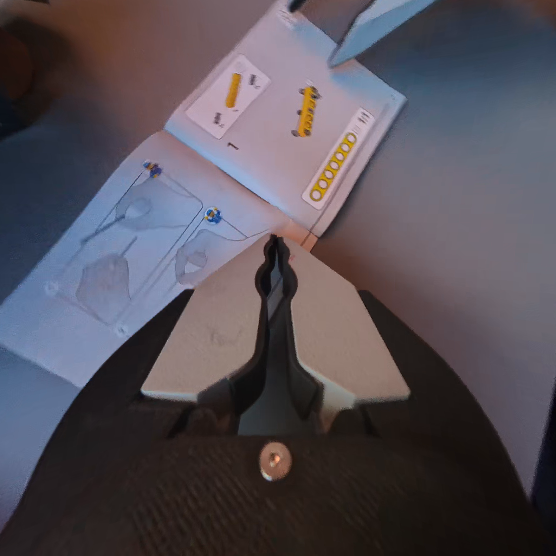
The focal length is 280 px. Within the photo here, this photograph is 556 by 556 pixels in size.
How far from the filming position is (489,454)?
0.056m

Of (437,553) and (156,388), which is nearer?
(437,553)

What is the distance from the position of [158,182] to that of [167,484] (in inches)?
5.20

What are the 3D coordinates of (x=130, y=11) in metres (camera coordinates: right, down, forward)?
(-0.080, -0.146, 0.147)

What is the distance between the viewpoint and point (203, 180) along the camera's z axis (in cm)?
14.8

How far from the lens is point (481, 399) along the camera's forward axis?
0.176 metres

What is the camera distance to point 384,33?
148 mm

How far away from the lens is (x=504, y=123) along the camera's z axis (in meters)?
0.208

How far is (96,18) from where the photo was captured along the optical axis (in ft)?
0.468

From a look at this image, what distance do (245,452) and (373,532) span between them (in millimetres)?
23

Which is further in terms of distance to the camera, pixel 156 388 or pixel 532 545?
pixel 156 388

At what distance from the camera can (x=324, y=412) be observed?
0.239ft

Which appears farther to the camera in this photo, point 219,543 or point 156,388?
point 156,388

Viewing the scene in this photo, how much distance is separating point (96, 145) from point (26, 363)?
104 mm

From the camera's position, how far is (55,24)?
0.450 feet

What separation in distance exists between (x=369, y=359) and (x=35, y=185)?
6.25 inches

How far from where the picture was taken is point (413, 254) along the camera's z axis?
6.92 inches

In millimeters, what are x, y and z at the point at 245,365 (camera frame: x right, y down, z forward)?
(-8, 21, 72)

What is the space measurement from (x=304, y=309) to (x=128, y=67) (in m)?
0.159

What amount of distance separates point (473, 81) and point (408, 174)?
0.104 meters

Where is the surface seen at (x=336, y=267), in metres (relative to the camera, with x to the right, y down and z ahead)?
(0.034, -0.007, 0.162)
